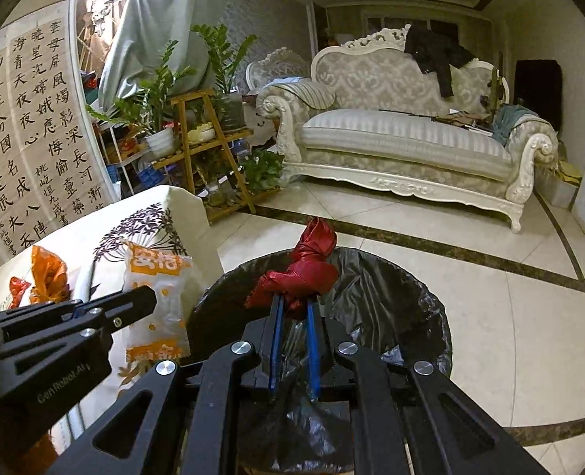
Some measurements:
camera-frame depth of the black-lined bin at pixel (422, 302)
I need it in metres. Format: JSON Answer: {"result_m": 0.232}
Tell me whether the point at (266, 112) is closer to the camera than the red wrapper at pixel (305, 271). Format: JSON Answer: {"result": false}
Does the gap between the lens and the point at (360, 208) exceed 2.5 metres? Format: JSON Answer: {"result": false}
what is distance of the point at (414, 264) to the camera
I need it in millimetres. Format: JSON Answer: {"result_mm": 991}
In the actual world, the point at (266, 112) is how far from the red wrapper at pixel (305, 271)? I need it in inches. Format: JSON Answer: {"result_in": 61.2}
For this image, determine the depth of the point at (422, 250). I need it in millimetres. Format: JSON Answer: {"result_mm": 1046}
